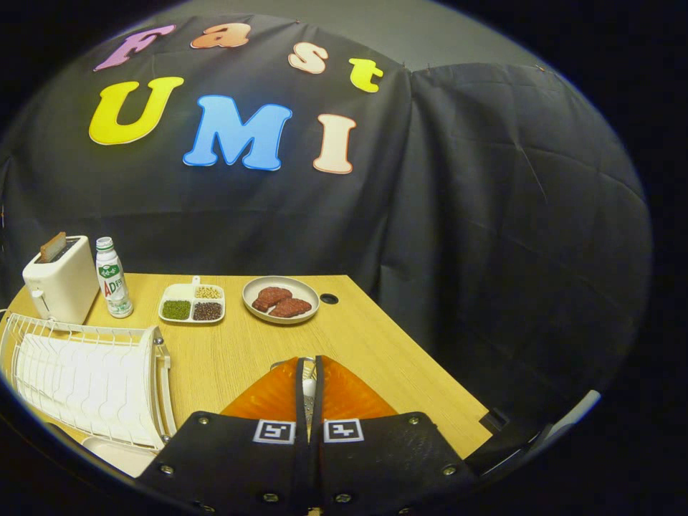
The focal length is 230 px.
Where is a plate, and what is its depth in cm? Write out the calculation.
Position in the image: (302, 292)
Opposite edges: (243, 292), (318, 307)
Apparent size = √((318 − 243)² + (307 − 292)²) = 76 px
Physical size ≈ 20.1 cm
Distance = focal length × physical size / apparent size = 230 × 20.1 / 76 = 60.8 cm
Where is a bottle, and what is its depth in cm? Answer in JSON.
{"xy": [124, 307], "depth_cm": 37.7}
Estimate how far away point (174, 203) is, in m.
0.67
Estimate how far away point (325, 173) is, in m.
0.87
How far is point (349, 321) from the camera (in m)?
0.57
